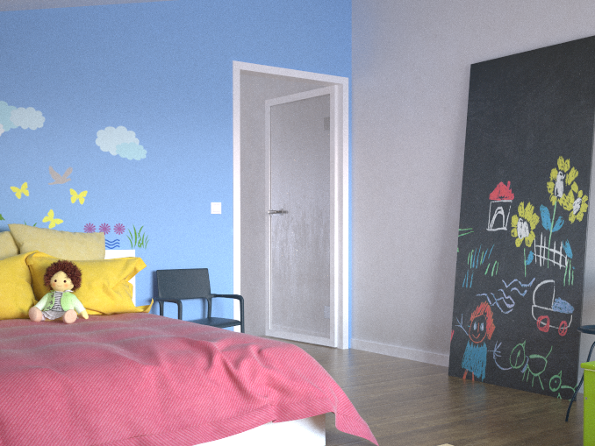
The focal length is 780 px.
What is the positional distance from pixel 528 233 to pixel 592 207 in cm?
39

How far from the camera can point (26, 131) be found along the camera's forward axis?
186 inches

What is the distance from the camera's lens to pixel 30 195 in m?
4.74

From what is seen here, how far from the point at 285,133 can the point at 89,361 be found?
157 inches

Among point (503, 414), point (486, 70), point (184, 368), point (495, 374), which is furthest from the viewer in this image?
point (486, 70)

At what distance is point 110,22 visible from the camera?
5.03 metres

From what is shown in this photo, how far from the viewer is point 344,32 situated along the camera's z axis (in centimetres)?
610

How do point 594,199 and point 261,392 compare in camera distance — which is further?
point 594,199

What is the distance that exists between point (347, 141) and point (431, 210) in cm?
105

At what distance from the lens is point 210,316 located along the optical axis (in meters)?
5.30

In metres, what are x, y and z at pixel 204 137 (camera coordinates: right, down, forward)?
(-0.64, -0.59, 5.40)

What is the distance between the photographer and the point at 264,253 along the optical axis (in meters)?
7.19

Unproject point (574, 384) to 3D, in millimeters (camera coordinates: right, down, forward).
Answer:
(1505, 877, 4149)

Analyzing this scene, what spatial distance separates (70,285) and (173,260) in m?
1.27

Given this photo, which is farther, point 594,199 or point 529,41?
point 529,41

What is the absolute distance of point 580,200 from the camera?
425 cm

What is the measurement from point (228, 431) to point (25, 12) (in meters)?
3.05

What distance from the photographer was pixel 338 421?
3.21 m

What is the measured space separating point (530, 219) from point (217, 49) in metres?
2.45

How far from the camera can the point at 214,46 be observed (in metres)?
5.46

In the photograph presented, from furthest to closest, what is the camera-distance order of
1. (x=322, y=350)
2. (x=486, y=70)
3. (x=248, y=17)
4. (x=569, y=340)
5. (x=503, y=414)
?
(x=322, y=350), (x=248, y=17), (x=486, y=70), (x=569, y=340), (x=503, y=414)

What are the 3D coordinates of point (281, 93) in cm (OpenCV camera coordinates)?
(-14, -115, 697)

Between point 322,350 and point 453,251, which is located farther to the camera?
point 322,350
